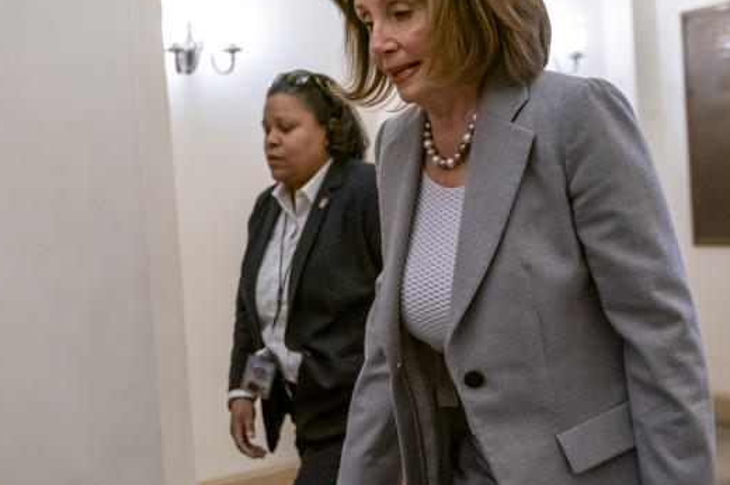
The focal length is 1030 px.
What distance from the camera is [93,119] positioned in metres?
3.30

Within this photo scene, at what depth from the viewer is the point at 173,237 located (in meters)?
3.45

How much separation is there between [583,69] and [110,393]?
196 inches

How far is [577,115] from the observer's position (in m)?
1.64

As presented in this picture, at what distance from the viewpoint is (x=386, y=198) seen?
6.39 feet

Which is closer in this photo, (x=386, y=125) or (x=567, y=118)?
(x=567, y=118)

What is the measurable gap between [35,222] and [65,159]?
0.22 meters

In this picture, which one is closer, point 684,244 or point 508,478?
point 508,478

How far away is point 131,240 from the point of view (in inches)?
133

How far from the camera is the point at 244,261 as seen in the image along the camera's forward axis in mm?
3360

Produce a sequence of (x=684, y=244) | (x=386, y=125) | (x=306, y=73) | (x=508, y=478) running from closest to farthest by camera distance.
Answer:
(x=508, y=478)
(x=386, y=125)
(x=306, y=73)
(x=684, y=244)

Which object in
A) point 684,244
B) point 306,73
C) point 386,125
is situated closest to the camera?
point 386,125

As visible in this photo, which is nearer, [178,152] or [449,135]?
[449,135]

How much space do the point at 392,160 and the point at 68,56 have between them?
1.70m

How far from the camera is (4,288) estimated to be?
315cm

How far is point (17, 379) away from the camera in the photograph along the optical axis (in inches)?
125

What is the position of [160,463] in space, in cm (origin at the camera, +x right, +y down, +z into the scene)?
(-67, 72, 339)

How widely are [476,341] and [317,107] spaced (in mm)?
1727

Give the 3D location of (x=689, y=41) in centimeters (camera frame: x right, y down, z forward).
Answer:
(226, -140, 717)

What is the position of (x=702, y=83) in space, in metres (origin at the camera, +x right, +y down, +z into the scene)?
(2.33, -1.10, 7.13)

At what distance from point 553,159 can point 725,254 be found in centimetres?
590

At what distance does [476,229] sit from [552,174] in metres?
0.15

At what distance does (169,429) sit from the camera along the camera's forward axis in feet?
11.3
